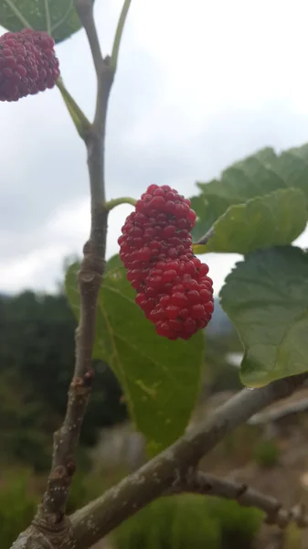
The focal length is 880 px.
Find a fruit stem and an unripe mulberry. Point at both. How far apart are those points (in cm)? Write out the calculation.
Fruit stem: pixel (74, 111), depth ≈ 19.8 cm
Unripe mulberry: pixel (165, 263), depth ≈ 16.6 cm
Gap across the image ≈ 4.0 cm
Depth gap = 19.8 - 16.6 = 3.2 cm
Straight-line distance = sqrt(gap across the image^2 + depth gap^2) = sqrt(4.0^2 + 3.2^2) = 5.1 cm
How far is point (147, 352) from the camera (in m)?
0.247
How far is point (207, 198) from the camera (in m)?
0.253
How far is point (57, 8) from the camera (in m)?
0.220
